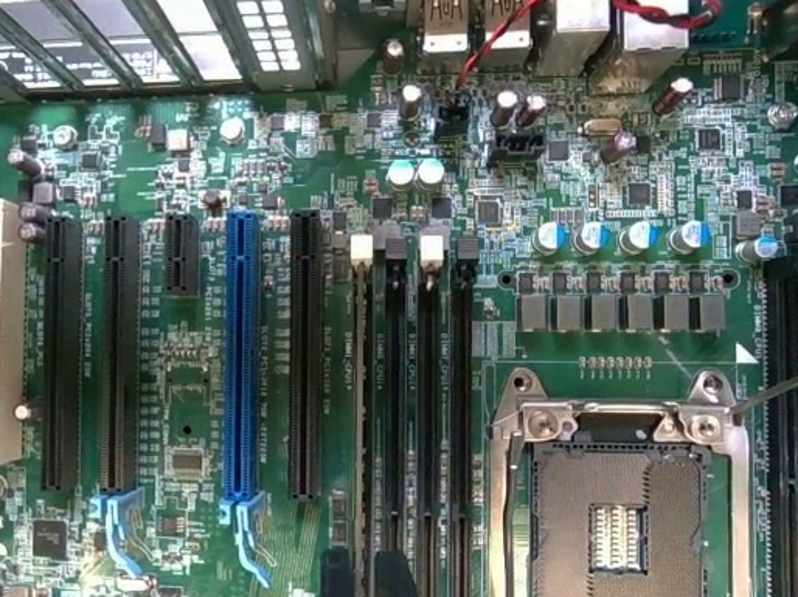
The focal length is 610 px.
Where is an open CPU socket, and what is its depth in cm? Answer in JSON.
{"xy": [618, 524], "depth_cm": 18.5}
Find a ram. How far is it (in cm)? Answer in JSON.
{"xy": [362, 427], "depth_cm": 18.8}
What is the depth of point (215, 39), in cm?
17.5
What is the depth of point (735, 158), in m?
0.186
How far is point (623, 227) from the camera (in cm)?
18.9
